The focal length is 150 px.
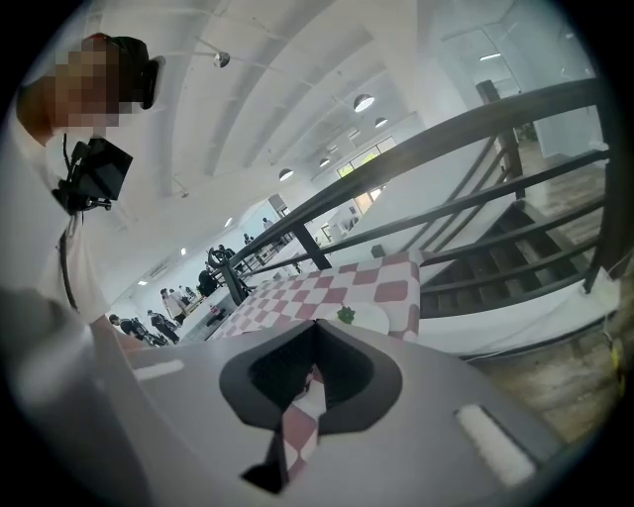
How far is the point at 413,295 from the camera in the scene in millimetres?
309

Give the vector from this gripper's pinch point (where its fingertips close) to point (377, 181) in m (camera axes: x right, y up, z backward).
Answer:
(0.203, 0.277, -0.333)

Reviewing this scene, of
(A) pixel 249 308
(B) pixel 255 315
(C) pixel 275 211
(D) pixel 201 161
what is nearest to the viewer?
(B) pixel 255 315

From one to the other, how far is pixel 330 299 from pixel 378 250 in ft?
6.642

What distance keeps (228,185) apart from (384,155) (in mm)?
5870

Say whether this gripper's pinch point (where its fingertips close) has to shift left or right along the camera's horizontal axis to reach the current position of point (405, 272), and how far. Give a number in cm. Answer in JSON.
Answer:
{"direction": "right", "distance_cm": 24.8}

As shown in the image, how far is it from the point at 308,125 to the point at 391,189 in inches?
179.11

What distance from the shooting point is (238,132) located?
3193 mm

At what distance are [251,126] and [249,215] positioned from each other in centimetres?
329.5

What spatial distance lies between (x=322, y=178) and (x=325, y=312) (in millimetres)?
7313

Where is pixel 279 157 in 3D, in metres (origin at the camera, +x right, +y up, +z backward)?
(-1.531, 3.847, -5.522)

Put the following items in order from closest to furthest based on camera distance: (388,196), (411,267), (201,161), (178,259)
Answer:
(411,267), (388,196), (201,161), (178,259)

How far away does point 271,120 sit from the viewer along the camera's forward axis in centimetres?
347.3

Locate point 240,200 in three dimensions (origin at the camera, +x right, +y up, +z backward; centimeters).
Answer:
(-279.3, 184.3, -496.9)

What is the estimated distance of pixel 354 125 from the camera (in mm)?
5054

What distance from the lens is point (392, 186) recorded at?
176.3 cm

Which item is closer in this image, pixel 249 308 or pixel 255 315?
pixel 255 315

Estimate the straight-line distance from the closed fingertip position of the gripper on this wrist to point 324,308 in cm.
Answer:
37.3

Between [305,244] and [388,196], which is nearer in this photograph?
[305,244]

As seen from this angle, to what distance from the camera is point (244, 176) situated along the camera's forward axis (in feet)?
16.430

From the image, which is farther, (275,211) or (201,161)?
(275,211)

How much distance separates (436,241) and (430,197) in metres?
0.713

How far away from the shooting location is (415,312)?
0.280 meters

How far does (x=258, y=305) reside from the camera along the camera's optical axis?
0.790 meters

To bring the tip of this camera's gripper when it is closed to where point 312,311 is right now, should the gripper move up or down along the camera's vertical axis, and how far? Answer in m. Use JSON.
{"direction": "down", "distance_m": 0.148}

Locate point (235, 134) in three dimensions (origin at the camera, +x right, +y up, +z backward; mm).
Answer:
(-2241, 3212, -3196)

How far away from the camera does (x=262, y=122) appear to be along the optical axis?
131.82 inches
